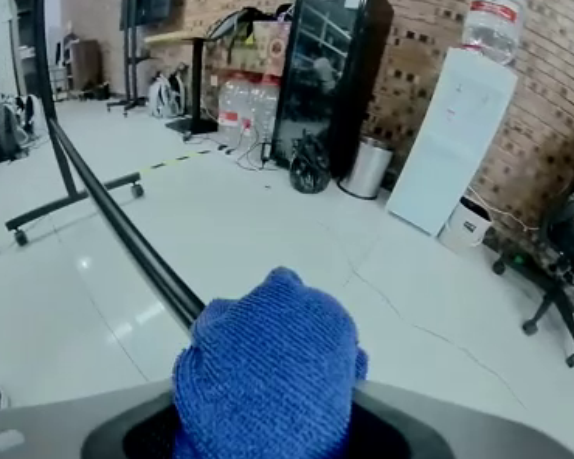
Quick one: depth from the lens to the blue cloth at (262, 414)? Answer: about 0.058 m
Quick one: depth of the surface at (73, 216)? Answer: about 0.666 m
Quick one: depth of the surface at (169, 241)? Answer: about 0.648 m
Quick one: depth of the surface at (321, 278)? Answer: about 0.633 m
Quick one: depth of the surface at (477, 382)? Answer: about 0.436 m
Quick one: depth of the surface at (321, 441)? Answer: about 0.056 m
